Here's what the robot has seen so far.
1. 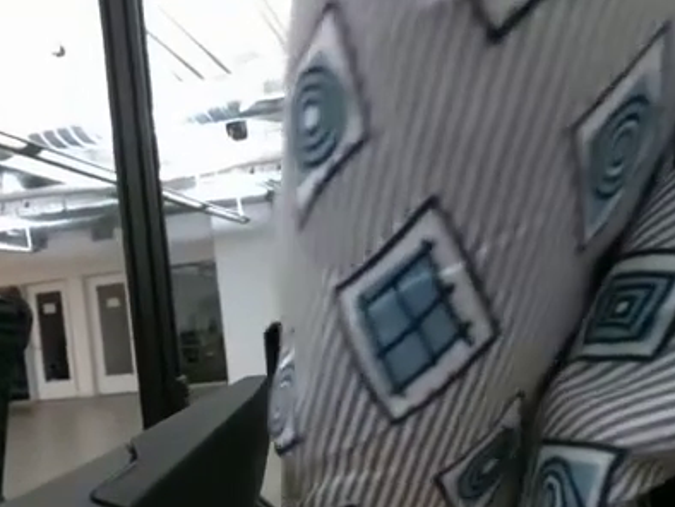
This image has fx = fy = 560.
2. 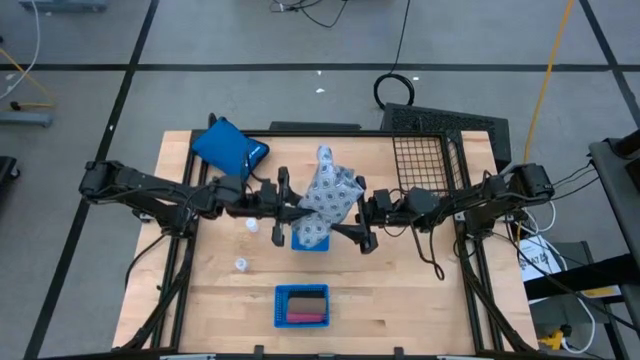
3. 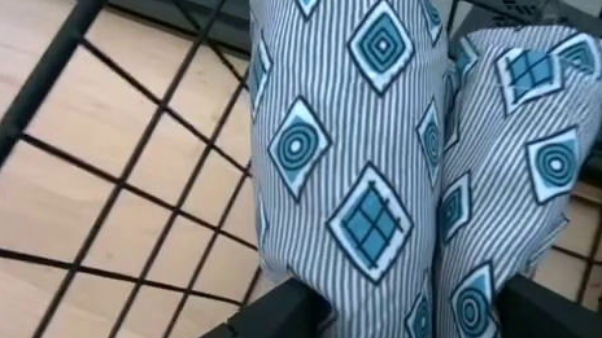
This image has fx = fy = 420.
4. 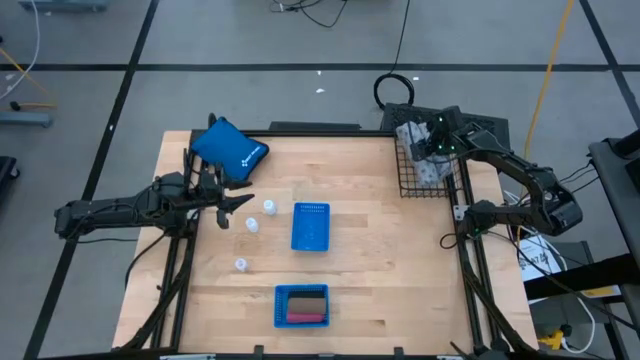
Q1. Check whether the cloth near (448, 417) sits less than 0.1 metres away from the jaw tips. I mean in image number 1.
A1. yep

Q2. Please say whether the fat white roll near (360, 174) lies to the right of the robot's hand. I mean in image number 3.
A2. nope

